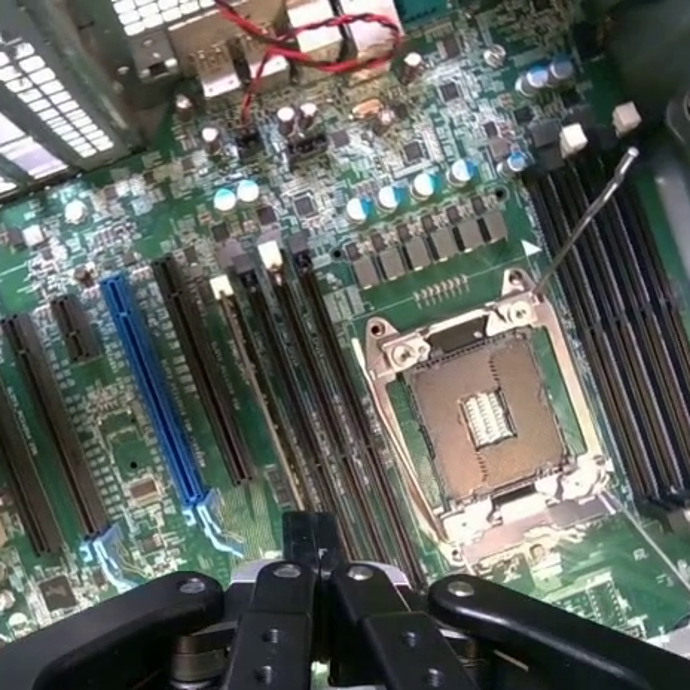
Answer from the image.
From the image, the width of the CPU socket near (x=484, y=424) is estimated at eight centimetres.
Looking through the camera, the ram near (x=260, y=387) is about twenty-three centimetres away.
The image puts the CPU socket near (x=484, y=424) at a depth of twenty-three centimetres.
